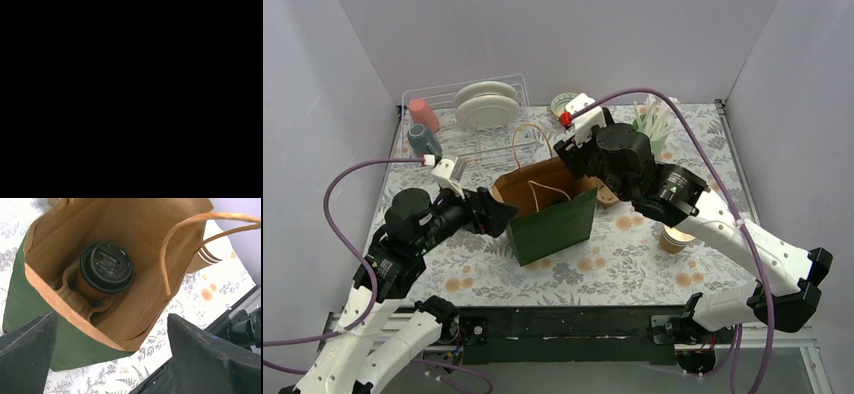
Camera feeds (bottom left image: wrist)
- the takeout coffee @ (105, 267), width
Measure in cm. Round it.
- about 9cm
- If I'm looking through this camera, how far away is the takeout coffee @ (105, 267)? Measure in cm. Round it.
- about 34cm
